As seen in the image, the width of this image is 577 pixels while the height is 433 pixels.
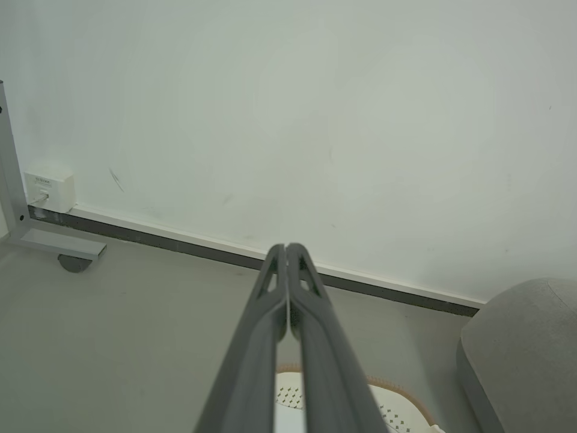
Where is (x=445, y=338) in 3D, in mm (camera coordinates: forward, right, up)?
(797, 438, -341)

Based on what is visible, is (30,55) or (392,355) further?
(392,355)

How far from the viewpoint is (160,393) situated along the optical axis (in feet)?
1.589

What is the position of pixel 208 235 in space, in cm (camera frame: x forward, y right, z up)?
(76.0, -21.0, -5.0)

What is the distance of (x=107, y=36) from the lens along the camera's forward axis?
21.18 inches

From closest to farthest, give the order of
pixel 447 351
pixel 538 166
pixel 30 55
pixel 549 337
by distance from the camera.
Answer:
pixel 549 337 < pixel 30 55 < pixel 538 166 < pixel 447 351

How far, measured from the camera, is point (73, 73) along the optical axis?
0.569 metres

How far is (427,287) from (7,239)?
104.0 cm

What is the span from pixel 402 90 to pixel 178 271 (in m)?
0.654

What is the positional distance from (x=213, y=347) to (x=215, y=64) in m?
0.564

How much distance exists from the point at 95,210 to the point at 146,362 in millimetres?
414

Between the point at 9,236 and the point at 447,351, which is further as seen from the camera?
the point at 447,351

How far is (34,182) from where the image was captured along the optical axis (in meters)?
0.634

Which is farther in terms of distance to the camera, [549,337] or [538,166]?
[538,166]

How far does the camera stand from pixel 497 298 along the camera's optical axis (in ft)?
2.011

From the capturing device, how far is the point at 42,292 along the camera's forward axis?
0.571 metres

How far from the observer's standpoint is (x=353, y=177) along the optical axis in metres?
0.681

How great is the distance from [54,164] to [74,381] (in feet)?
1.595

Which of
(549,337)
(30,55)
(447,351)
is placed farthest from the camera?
(447,351)

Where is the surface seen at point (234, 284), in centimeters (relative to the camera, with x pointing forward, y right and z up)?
(74.9, -14.0, -17.8)

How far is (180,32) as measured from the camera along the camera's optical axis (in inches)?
21.22

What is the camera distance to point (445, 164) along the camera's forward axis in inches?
26.18

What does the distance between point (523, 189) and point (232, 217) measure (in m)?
0.703
